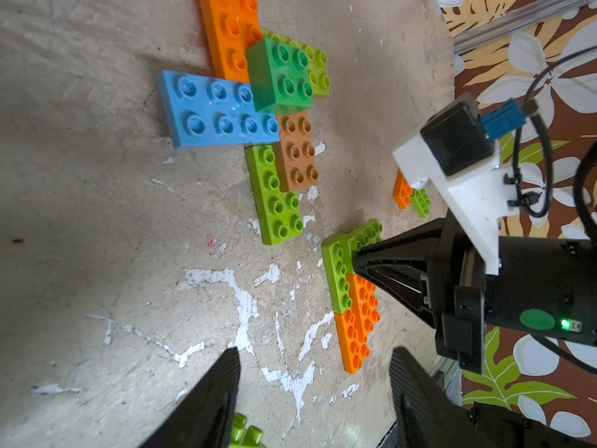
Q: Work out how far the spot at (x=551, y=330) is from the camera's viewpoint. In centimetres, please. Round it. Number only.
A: 13
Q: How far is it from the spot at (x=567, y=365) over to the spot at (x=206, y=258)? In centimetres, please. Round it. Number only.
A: 77
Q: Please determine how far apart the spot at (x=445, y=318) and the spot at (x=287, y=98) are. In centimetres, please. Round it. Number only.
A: 15
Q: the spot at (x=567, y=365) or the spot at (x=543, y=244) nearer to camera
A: spot at (x=543, y=244)
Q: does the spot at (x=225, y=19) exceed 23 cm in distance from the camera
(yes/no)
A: No
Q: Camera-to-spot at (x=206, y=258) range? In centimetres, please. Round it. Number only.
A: 15
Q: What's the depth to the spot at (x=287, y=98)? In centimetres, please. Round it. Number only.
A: 14
